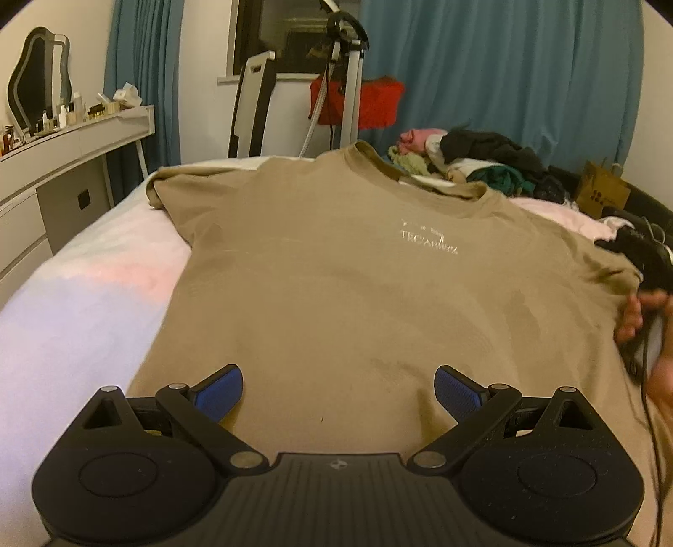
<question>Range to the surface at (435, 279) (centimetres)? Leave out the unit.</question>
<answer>25.7</answer>
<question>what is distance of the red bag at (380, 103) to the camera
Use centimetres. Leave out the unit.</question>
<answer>100.0</answer>
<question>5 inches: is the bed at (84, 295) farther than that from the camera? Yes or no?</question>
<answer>yes</answer>
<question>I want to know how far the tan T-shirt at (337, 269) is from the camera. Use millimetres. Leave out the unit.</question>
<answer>250</answer>
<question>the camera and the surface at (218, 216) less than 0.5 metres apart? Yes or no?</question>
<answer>yes</answer>
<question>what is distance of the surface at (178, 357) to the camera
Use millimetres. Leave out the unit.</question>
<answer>174</answer>
